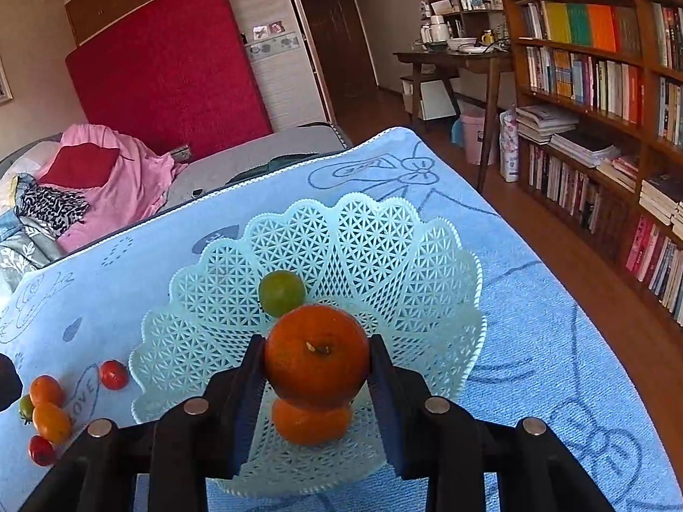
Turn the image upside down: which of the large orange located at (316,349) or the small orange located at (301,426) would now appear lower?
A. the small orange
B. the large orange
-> B
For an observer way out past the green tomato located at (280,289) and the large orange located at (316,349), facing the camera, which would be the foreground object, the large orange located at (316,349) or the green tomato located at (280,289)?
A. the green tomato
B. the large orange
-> A
